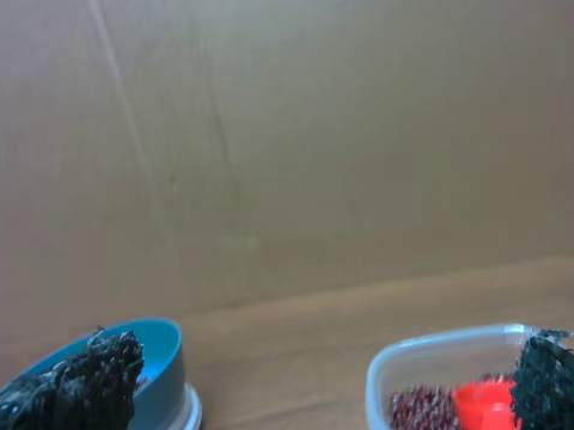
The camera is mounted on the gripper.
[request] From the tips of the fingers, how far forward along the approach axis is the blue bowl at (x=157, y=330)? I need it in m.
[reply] Around 0.259 m.
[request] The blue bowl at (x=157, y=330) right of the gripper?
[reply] No.
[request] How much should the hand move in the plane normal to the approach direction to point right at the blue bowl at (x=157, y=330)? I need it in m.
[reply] Left by 0.194 m; down by 0.222 m.
